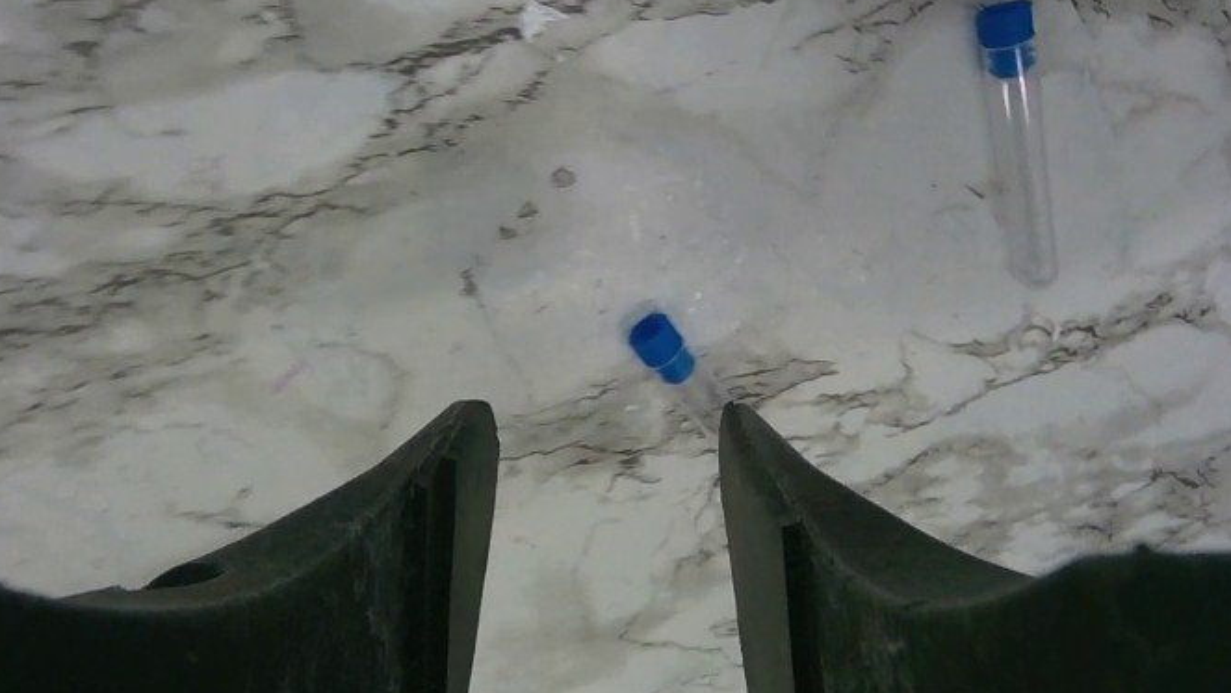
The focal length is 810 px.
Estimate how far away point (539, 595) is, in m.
0.246
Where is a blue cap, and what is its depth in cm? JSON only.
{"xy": [654, 335], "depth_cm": 21.1}
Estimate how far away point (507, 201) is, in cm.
19.6
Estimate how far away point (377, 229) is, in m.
0.191
